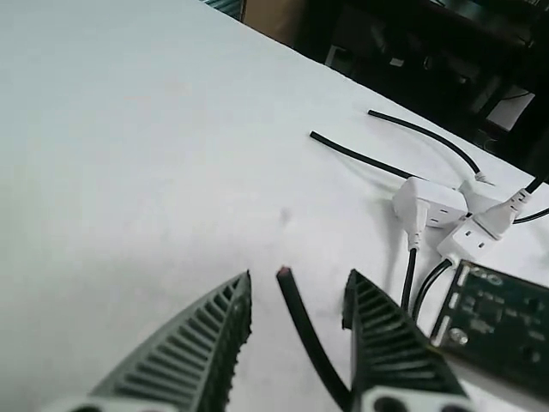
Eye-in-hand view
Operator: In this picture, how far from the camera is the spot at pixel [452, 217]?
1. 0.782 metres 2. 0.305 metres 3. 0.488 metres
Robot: 2
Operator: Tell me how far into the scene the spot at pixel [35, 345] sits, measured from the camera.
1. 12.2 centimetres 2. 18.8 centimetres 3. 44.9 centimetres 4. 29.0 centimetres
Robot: 2
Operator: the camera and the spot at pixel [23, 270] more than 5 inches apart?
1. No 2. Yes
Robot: 2
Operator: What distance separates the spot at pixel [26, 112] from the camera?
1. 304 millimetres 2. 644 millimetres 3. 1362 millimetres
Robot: 1
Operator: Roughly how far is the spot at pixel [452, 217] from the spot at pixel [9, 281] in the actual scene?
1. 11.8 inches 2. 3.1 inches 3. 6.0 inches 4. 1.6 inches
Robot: 1
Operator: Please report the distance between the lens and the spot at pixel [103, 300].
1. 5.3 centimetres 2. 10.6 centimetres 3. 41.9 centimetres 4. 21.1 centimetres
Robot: 4
